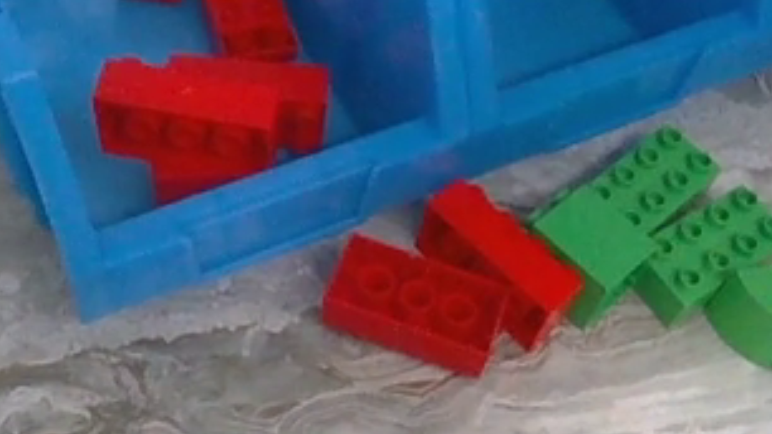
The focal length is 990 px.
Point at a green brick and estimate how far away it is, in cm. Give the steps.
Pixel: (732, 235)
Endpoints: (684, 217), (726, 280)
Size in the image = √((726 − 684)² + (280 − 217)²) = 76 px
Actual size ≈ 3.0 cm
Depth = focal length × actual size / size in the image = 990 × 3.0 / 76 = 39.1 cm
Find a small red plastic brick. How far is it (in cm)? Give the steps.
Pixel: (420, 306)
Endpoints: (334, 277), (498, 334)
Size in the image = √((498 − 334)² + (334 − 277)²) = 174 px
Actual size ≈ 6.4 cm
Depth = focal length × actual size / size in the image = 990 × 6.4 / 174 = 36.4 cm
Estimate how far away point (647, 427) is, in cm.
37.3
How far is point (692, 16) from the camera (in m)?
0.435
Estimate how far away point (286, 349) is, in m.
0.374
